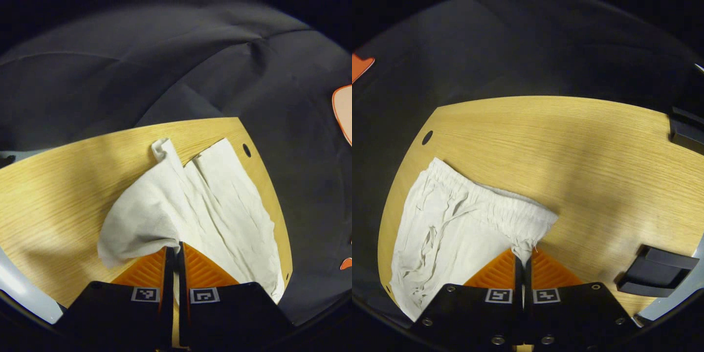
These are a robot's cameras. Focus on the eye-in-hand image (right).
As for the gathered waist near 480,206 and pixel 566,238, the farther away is the gathered waist near 480,206.
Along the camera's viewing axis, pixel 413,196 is 26 cm out.
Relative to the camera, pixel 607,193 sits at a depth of 14 cm.
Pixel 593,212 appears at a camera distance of 14 cm.
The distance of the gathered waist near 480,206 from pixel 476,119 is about 21 cm.
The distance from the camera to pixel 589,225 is 13 cm.
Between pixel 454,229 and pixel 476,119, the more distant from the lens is pixel 476,119.
